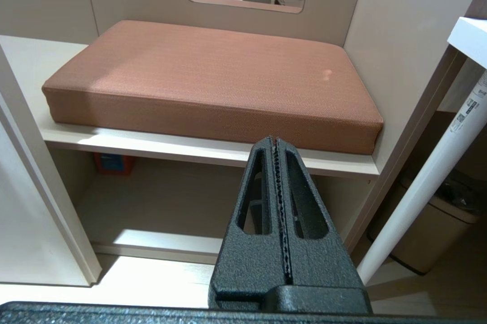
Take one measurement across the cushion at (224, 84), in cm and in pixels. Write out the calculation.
Physical size ~ 66.3 cm
Endpoints: (60, 68), (372, 100)
Apparent size = sqrt((372 - 60)**2 + (100 - 68)**2) = 314 px
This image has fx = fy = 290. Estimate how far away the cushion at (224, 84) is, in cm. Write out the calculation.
Depth = focal length * physical size / apparent size = 290 * 66.3 / 314 = 61.2 cm
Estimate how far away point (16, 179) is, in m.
0.511
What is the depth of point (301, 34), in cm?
88.0
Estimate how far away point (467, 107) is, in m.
0.410
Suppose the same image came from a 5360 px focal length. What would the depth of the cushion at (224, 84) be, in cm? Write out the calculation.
Depth = focal length * physical size / apparent size = 5360 * 66.3 / 314 = 1131.7 cm
